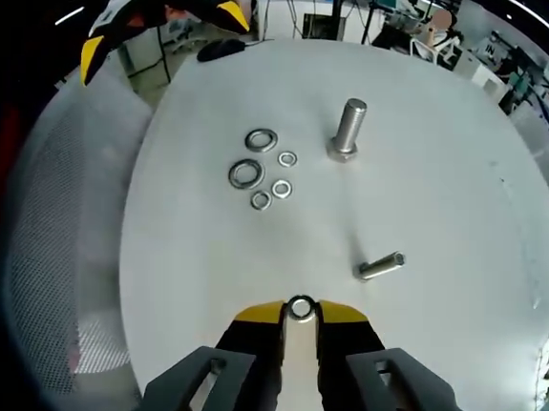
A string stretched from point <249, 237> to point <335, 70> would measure 13.1 inches.
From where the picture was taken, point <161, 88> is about 64.7 inches away.
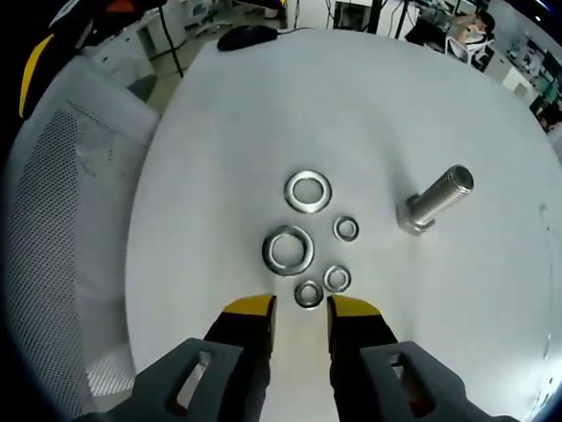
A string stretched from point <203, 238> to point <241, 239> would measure 1.2 inches.
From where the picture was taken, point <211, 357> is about 2.2 inches away.
